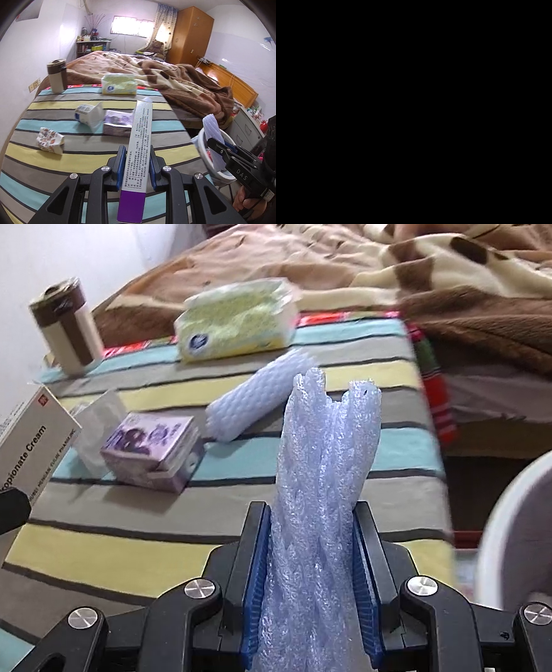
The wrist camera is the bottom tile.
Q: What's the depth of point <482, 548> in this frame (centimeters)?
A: 18.7 centimeters
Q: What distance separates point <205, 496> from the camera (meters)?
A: 0.280 meters
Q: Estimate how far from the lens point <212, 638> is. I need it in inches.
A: 2.8 inches
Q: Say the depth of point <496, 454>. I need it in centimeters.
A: 51.5 centimeters
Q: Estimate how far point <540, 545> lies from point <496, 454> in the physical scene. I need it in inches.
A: 12.2 inches
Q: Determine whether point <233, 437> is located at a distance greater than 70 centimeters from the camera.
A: no
